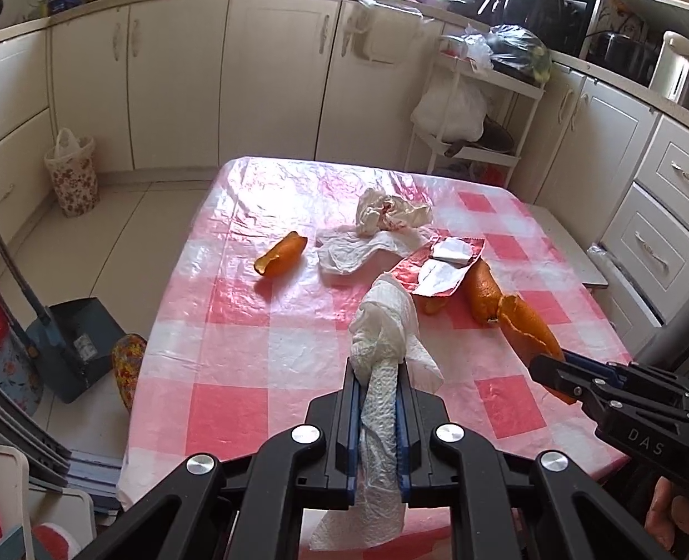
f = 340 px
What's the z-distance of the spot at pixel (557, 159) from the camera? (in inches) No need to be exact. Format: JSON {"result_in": 37}
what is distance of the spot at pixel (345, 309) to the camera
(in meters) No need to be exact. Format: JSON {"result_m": 0.30}
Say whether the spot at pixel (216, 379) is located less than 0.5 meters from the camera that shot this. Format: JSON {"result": true}
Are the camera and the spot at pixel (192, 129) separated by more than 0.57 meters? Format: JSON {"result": true}
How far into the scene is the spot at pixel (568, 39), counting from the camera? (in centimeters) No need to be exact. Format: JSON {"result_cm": 89}
